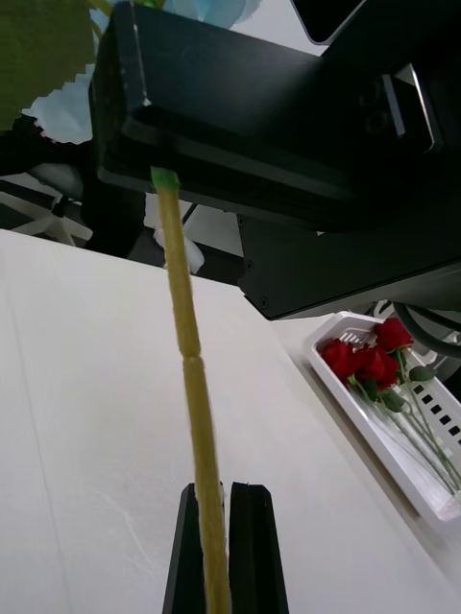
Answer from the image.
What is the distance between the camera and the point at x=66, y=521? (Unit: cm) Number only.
27.7
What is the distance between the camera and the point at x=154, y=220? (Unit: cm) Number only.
242.3
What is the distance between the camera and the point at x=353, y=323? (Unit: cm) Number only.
72.9
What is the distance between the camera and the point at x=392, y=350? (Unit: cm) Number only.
77.6
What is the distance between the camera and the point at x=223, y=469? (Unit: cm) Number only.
40.5
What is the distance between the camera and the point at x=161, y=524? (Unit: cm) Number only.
31.9
